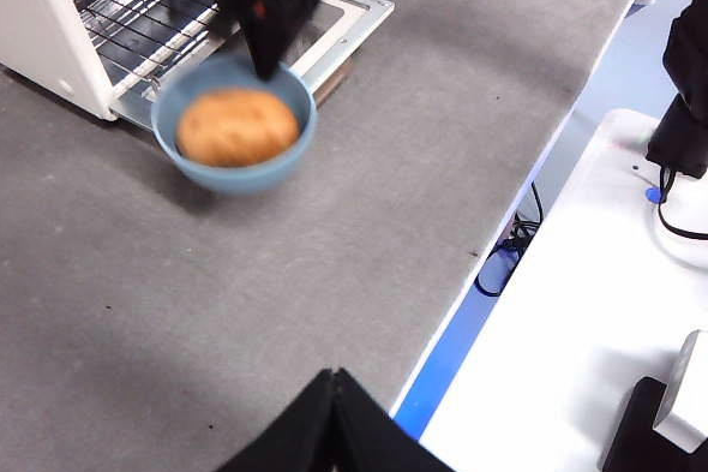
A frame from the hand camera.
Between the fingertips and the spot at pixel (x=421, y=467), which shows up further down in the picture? The spot at pixel (x=421, y=467)
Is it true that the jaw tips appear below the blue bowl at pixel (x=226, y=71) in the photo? Yes
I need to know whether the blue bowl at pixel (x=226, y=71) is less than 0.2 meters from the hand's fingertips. No
